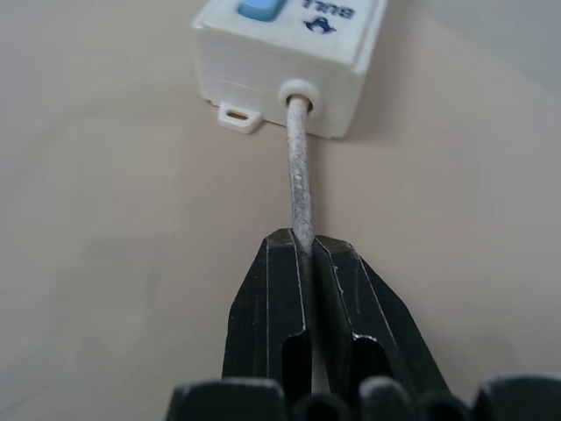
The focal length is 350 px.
The point at 241,139 sits 144 millimeters from the camera.
Seen from the camera, of the point at 261,119 and the point at 250,275 the further one is the point at 261,119.
Seen from the camera, of the point at 158,297 and the point at 359,266 the further one is the point at 158,297.
The point at 252,99 is at a depth of 141 millimeters.
